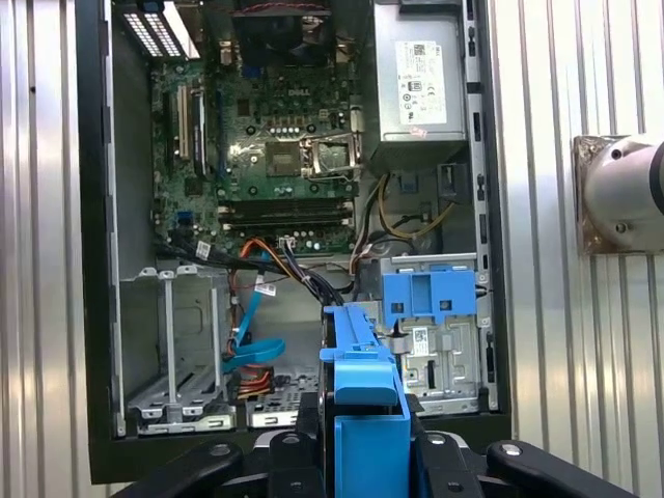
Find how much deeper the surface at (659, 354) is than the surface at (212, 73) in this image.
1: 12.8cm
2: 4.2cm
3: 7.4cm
3
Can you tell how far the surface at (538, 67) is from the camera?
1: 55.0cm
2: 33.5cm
1
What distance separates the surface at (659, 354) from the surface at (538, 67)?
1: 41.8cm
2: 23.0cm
1
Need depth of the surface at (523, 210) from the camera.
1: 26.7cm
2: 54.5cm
2
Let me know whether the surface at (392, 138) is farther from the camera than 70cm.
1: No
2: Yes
1
